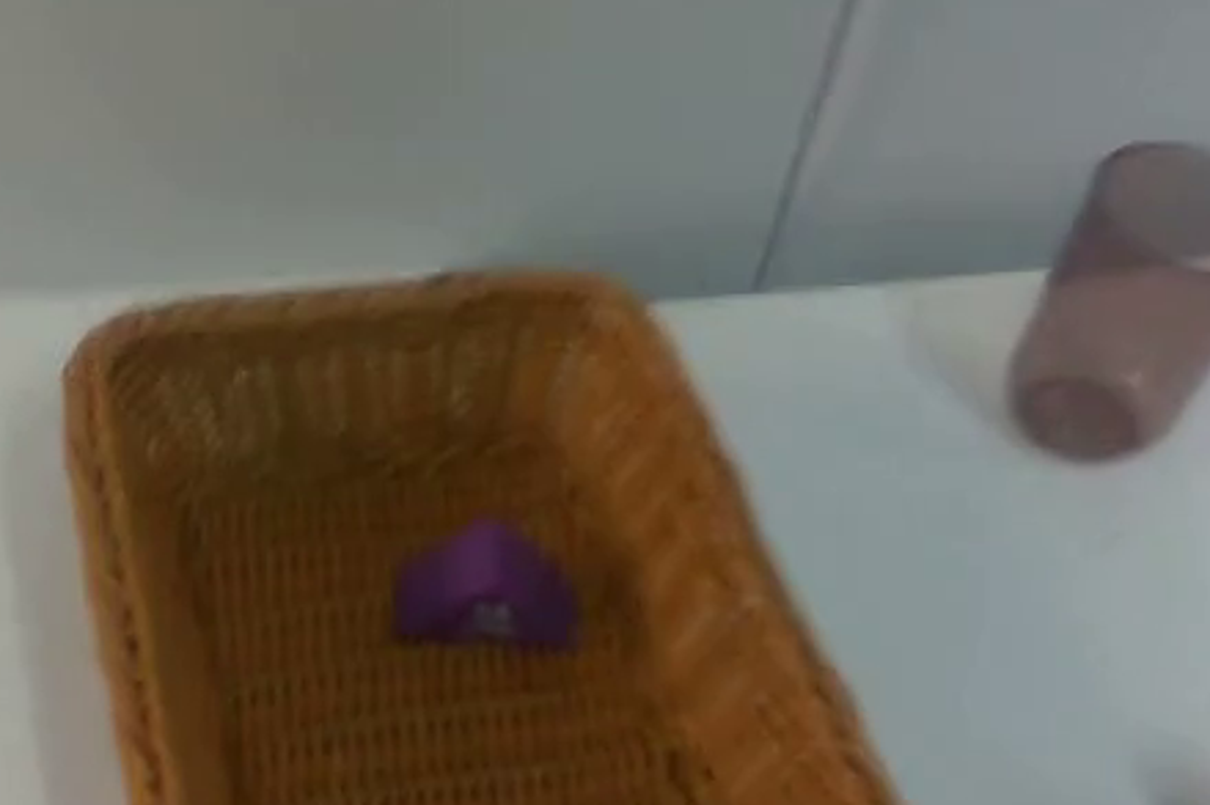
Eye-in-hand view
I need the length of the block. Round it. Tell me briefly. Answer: My estimate is 0.06 metres.
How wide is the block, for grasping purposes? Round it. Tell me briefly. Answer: 0.04 metres, roughly.
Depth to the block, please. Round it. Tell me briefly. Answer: I'd say 0.55 metres.
